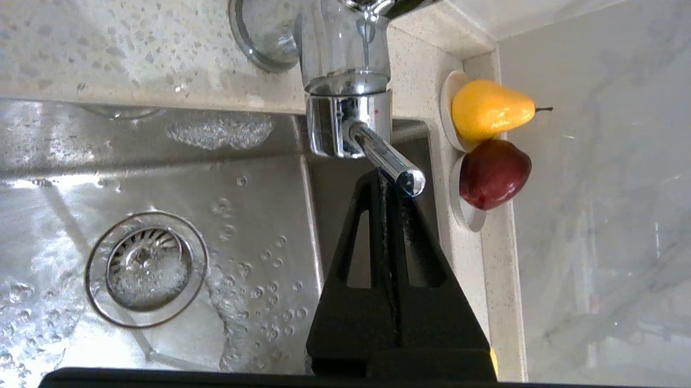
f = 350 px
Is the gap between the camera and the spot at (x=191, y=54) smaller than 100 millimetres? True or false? False.
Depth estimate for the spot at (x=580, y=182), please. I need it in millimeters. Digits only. 454
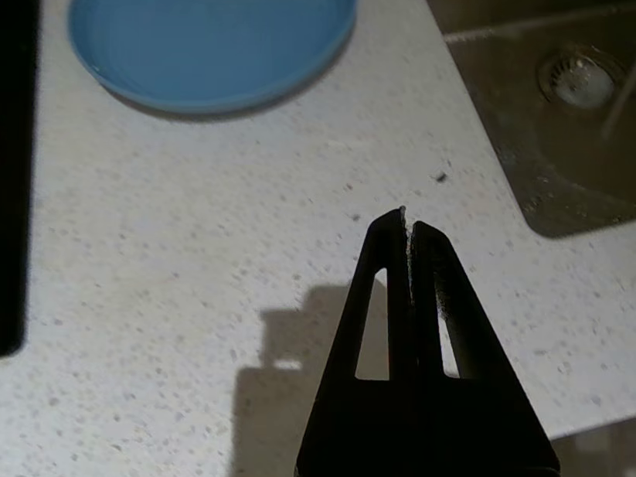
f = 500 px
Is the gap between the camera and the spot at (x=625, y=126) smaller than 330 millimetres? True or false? False.
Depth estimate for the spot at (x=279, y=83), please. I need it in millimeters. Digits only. 324
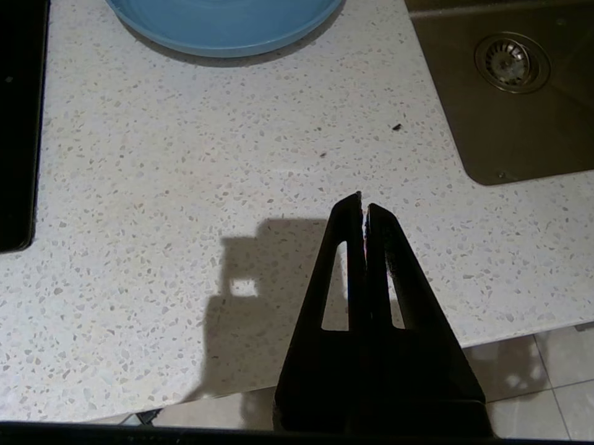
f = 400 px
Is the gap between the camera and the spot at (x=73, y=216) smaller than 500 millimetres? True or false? True.
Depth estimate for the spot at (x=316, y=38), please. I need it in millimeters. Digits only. 324
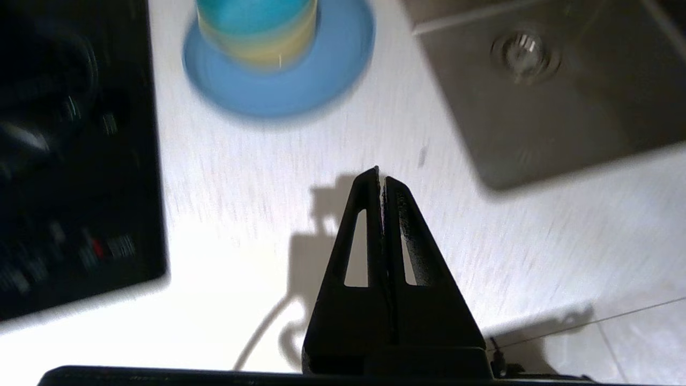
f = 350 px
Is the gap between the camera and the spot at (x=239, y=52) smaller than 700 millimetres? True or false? True.
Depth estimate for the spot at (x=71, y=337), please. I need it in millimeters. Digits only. 312
